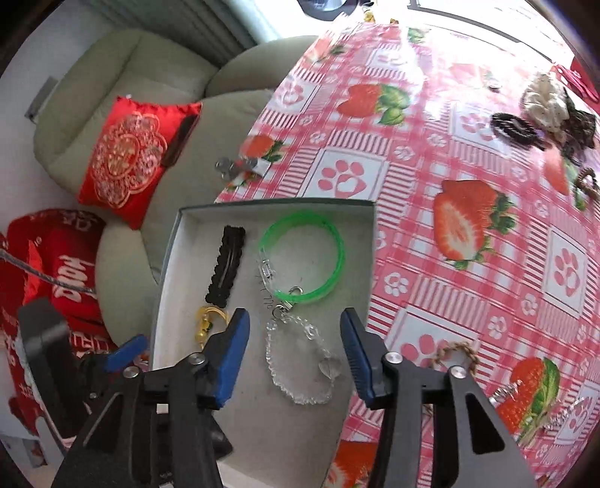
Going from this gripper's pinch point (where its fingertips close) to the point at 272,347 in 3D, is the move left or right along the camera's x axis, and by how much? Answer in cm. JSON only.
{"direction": "left", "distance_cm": 2.0}

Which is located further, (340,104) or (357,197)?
(340,104)

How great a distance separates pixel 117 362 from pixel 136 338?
0.041 meters

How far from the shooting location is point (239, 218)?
0.223 m

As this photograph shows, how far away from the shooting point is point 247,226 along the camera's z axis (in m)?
0.224

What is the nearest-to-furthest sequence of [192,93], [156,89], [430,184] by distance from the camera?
[430,184]
[156,89]
[192,93]

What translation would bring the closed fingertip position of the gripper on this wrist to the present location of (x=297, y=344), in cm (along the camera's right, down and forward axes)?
(0.2, 3.6, 5.2)

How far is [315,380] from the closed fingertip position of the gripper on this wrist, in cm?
7.6

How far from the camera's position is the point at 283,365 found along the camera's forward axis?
180 mm

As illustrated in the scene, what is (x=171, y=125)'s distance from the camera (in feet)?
1.752

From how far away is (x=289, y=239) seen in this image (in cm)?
20.7

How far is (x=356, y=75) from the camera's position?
24.2cm

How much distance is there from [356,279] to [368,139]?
0.476 feet

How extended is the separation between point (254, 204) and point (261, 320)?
0.338 ft

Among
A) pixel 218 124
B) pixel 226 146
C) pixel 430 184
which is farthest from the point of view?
pixel 218 124

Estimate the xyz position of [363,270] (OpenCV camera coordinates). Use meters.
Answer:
(0.054, 0.011, 0.173)

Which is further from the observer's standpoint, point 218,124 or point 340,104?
point 218,124

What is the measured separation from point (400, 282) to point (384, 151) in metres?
0.128

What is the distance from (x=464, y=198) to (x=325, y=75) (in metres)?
0.264

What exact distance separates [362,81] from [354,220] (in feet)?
0.722

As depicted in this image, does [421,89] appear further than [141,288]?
No

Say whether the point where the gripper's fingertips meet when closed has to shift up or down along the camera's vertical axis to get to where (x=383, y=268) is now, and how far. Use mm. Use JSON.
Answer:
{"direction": "up", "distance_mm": 27}

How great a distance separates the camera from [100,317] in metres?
0.530

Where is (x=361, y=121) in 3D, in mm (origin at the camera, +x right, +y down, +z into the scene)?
(75, -151, 218)

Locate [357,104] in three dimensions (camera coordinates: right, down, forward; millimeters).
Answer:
(77, -181, 226)

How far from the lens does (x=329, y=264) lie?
0.613 ft

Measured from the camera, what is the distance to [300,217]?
19.8cm
